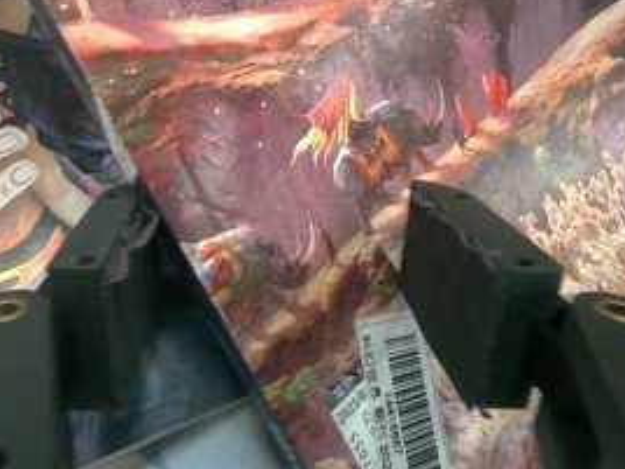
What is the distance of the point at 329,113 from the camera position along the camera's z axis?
0.091 meters

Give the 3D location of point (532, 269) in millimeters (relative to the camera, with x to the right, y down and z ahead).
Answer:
(27, 4, 67)

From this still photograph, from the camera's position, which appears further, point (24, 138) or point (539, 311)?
point (24, 138)

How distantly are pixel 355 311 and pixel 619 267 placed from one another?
0.091m

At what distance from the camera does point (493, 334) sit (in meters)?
0.069

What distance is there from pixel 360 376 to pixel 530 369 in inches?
1.58

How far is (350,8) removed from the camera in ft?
0.314

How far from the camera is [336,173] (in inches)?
3.56

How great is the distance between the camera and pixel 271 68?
0.087 metres

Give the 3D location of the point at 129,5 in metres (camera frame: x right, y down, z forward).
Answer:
(-0.030, -0.037, 0.078)

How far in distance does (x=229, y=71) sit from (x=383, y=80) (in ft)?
0.101

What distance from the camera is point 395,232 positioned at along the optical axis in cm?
9.5

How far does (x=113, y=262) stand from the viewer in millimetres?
66

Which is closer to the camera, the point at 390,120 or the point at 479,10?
the point at 390,120

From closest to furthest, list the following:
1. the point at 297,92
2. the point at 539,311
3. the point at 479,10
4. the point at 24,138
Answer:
the point at 539,311 → the point at 297,92 → the point at 24,138 → the point at 479,10

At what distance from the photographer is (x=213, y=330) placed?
0.102m

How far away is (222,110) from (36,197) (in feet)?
0.174

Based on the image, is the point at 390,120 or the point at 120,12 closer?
the point at 120,12

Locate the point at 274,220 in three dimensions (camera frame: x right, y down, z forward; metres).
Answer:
(-0.007, -0.002, 0.083)

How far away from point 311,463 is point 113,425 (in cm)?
3.8

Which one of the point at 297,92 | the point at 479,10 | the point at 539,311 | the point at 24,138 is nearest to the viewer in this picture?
the point at 539,311

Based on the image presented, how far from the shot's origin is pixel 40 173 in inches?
4.24

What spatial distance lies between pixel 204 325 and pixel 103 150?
5.0cm
